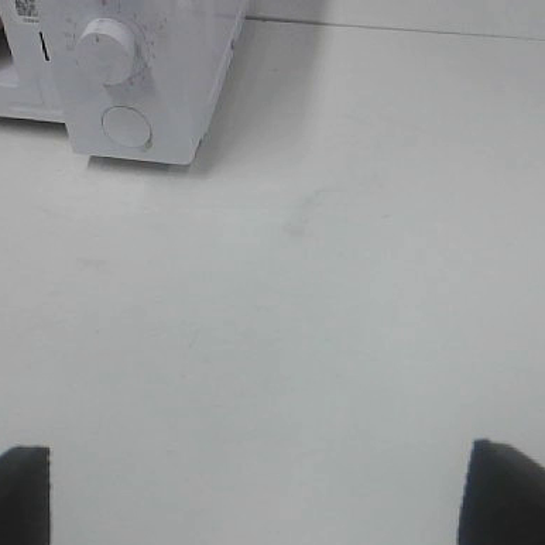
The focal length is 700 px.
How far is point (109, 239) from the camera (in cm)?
49.6
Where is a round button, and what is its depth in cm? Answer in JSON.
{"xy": [126, 126], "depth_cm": 50.2}
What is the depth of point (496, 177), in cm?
53.5
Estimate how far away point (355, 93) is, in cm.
60.4
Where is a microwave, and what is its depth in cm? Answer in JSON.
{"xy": [126, 71], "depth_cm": 44.9}
